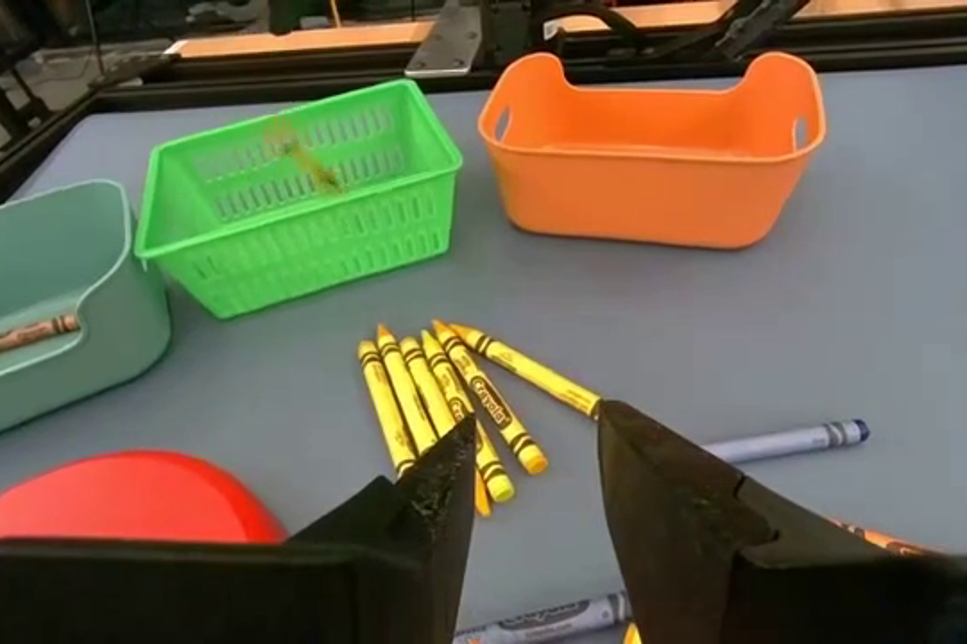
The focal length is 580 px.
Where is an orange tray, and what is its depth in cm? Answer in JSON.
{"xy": [665, 167], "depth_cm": 25.9}
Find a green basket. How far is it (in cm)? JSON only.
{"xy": [258, 238], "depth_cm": 26.1}
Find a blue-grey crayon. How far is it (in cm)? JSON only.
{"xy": [590, 616], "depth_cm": 17.5}
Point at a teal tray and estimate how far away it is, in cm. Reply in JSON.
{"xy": [27, 262], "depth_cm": 30.6}
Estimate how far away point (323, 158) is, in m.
0.352
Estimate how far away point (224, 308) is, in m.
0.289
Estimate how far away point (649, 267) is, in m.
0.287
